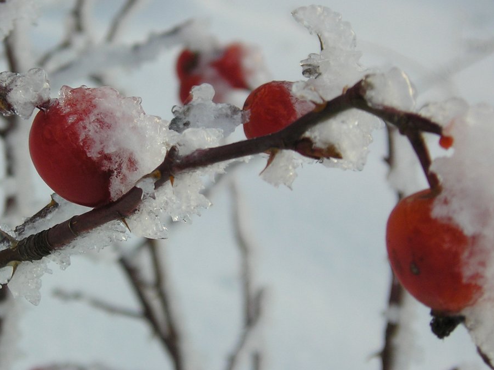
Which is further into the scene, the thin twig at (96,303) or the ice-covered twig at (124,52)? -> thin twig
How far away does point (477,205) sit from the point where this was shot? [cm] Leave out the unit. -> 4.1
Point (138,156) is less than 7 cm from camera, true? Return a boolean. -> True
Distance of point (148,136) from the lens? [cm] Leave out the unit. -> 4.7
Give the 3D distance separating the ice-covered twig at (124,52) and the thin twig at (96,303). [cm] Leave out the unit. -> 5.1
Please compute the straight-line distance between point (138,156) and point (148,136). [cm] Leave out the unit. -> 0.2
